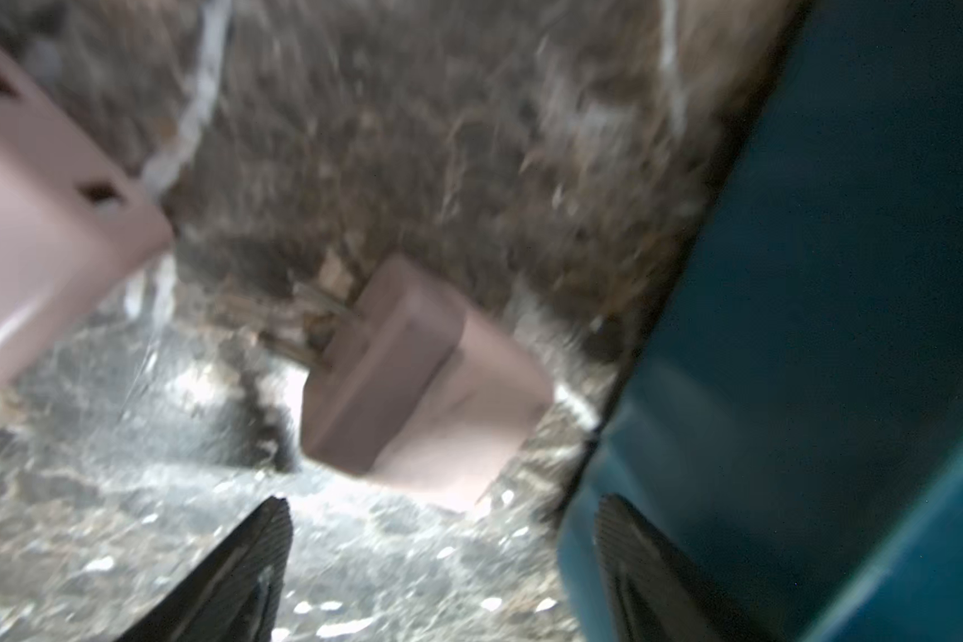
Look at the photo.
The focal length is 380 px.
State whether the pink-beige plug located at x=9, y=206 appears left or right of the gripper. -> Left.
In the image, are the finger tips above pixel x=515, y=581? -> Yes.
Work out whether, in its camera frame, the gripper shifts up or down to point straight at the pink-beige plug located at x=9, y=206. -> Up.
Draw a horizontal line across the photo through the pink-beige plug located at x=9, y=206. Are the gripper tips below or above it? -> Below.
